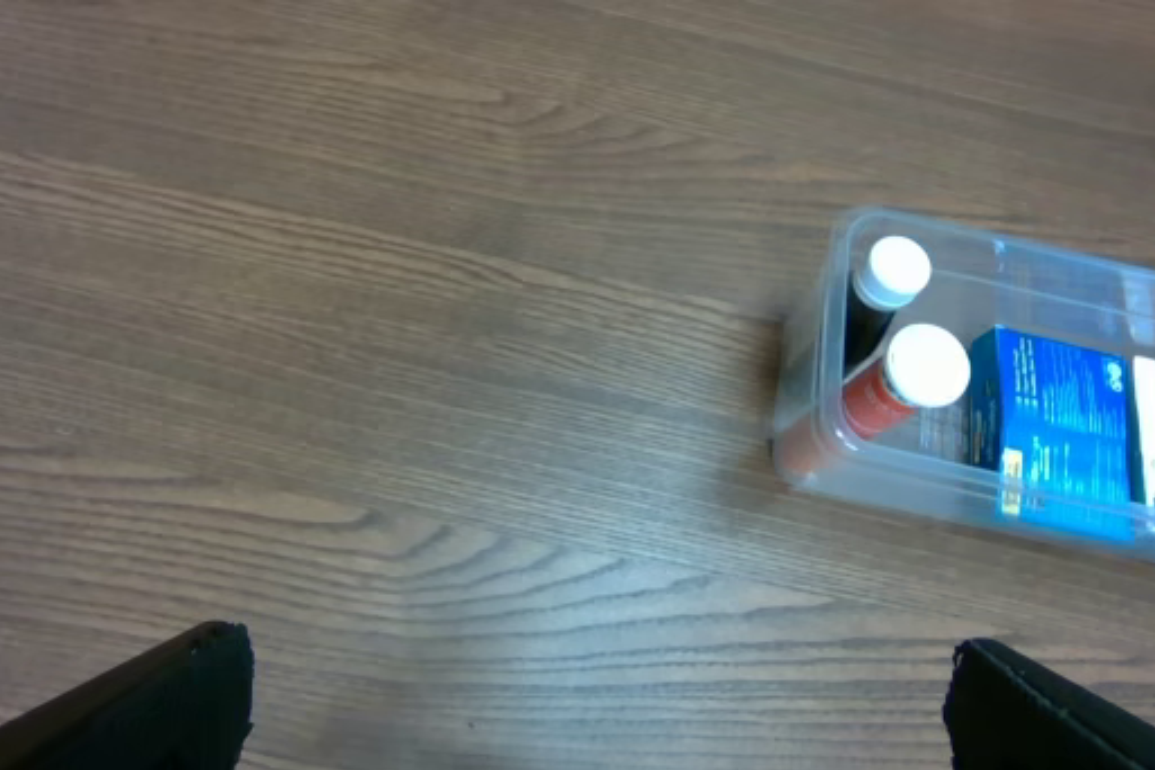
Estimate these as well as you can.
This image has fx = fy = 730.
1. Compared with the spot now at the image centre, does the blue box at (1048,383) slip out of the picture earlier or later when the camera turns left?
Earlier
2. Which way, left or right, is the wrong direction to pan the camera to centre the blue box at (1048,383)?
Left
